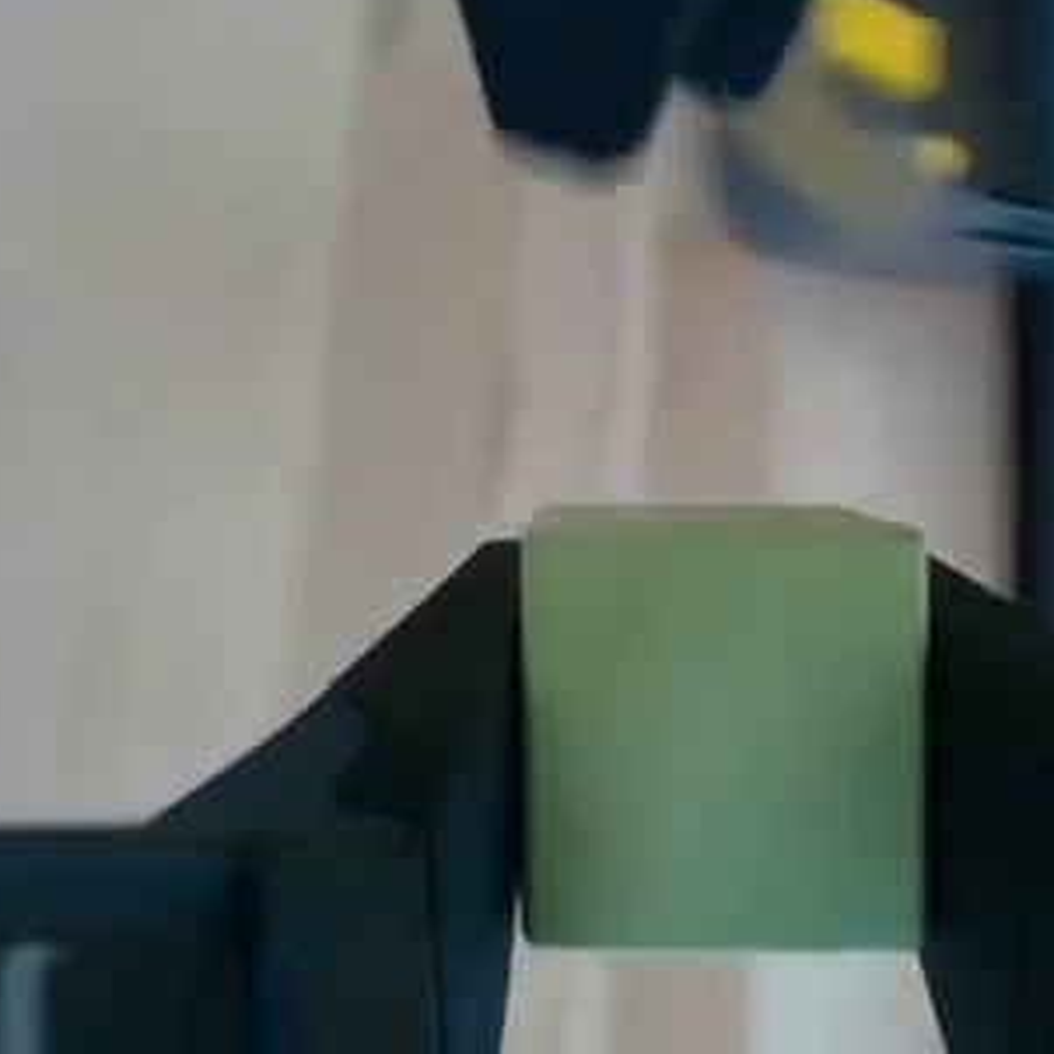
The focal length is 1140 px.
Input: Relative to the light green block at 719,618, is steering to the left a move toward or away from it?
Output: away from
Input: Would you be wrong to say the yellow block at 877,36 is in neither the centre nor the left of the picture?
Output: no
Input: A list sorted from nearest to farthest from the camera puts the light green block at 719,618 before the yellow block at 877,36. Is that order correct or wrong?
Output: correct
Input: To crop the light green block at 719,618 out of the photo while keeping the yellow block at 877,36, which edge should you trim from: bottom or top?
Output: bottom
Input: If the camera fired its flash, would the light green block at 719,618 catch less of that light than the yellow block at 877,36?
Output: no
